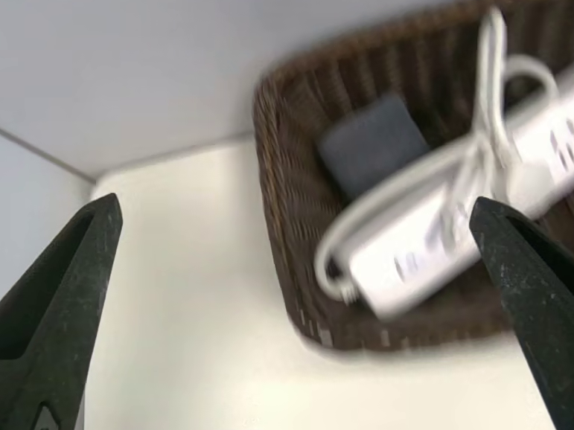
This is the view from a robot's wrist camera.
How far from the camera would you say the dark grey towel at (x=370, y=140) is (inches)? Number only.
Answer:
12.8
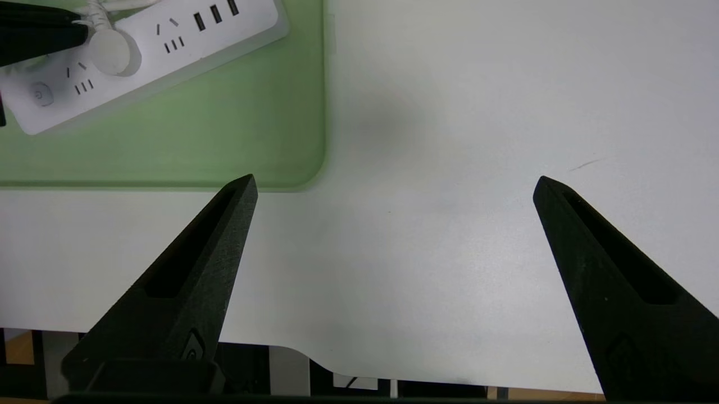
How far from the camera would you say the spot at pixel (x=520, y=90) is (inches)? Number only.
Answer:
10.9
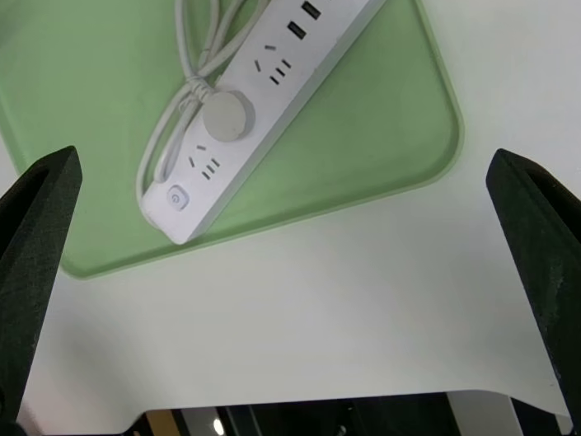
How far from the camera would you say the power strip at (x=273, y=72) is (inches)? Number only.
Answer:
12.8
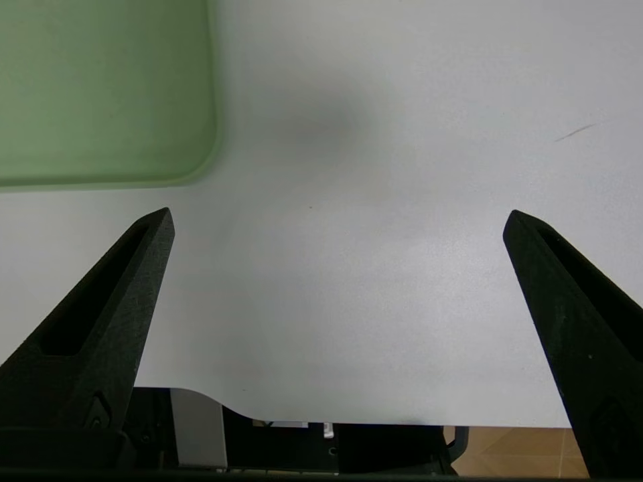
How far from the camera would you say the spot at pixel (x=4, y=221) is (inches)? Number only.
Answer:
10.8
